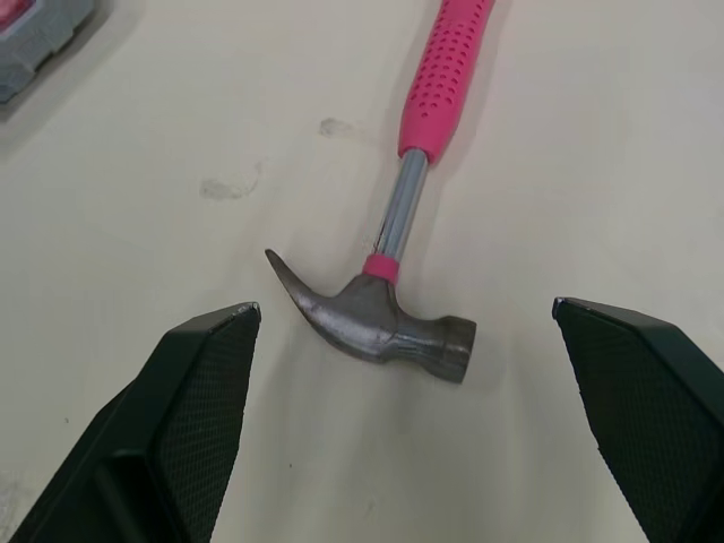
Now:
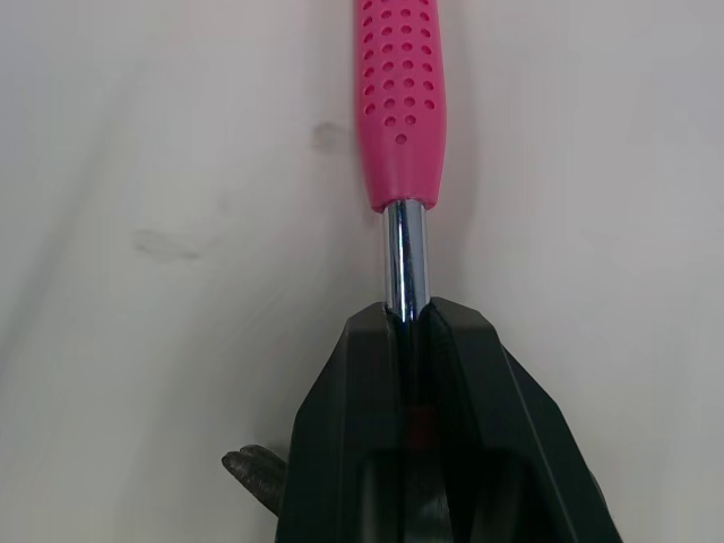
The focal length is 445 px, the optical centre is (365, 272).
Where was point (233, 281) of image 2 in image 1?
[258, 214]
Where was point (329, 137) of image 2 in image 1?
[332, 126]
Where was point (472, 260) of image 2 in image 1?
[422, 201]
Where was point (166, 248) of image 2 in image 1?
[217, 194]
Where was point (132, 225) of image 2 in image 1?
[197, 181]
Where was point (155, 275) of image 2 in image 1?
[208, 211]
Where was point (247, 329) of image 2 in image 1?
[264, 243]
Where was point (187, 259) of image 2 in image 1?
[229, 201]
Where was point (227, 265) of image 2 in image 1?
[256, 204]
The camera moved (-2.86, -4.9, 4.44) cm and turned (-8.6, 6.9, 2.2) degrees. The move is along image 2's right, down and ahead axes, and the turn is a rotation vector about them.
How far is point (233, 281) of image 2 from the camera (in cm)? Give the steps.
Match in image 1: (258, 214)
Lens distortion: small
With the camera's turn undone = (258, 214) rotated by (8.6, -6.9, -2.2) degrees = (191, 146)
Parallax in y = 146 − 281 = -135 px
Pixels from centre = 146 − 272 = -126 px
Depth = (focal length × move down − pixels from centre × move ahead) ÷ parallax = (445 × (-4.9) − (-126) × 4.44) ÷ (-135) = (-2180.5 − (-559.44)) ÷ (-135) = -1621.06 ÷ (-135) = 12.0 cm
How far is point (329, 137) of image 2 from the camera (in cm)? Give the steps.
Match in image 1: (332, 126)
Lens distortion: small
With the camera's turn undone = (332, 126) rotated by (8.6, -6.9, -2.2) degrees = (266, 47)
Parallax in y = 47 − 137 = -90 px
Pixels from centre = 47 − 272 = -225 px
Depth = (focal length × move down − pixels from centre × move ahead) ÷ parallax = (445 × (-4.9) − (-225) × 4.44) ÷ (-90) = (-2180.5 − (-999)) ÷ (-90) = -1181.5 ÷ (-90) = 13.1 cm
